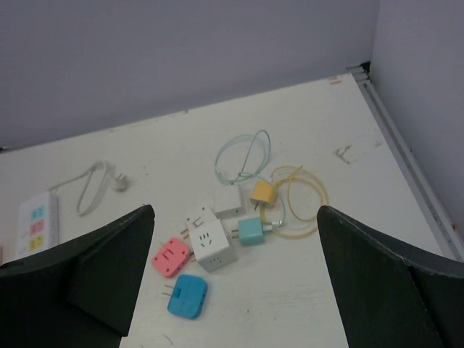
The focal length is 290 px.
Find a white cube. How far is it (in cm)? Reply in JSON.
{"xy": [210, 239], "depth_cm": 46.8}
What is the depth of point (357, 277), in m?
0.101
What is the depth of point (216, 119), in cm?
73.5
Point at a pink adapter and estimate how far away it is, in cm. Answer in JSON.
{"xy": [172, 257], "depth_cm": 51.4}
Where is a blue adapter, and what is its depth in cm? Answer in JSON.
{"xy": [187, 296], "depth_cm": 46.5}
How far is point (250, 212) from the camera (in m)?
0.548
